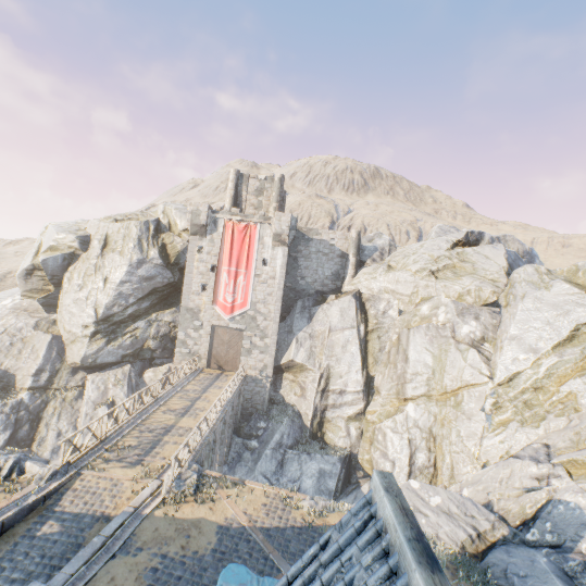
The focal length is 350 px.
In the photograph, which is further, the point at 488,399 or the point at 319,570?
the point at 488,399

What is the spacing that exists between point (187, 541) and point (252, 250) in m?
23.5

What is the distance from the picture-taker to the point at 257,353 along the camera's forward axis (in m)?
31.3

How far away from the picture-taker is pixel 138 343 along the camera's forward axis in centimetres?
3189

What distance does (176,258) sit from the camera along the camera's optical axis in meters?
33.3

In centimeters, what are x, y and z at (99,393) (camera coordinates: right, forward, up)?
(-1701, 3014, -875)

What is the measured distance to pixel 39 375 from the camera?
30.1m

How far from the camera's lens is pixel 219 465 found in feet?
81.3

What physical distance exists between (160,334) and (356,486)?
828 inches

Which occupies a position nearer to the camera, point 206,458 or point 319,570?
point 319,570

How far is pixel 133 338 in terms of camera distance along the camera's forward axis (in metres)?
31.7

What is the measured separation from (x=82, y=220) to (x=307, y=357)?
3085 centimetres

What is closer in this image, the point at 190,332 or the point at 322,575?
the point at 322,575

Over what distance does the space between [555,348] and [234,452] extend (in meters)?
23.2

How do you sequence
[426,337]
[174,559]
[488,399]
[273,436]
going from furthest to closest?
[273,436]
[426,337]
[488,399]
[174,559]

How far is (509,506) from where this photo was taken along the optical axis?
47.2ft

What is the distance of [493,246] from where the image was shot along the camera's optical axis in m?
30.9

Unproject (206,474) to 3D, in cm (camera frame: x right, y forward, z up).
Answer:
(-354, 1405, -732)

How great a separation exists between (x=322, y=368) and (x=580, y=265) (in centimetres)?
1924

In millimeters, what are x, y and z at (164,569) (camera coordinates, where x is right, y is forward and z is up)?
(-3531, 9537, -7555)

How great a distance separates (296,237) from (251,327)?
9.94 m

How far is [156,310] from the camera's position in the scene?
1291 inches

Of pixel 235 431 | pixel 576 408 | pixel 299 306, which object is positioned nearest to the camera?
pixel 576 408
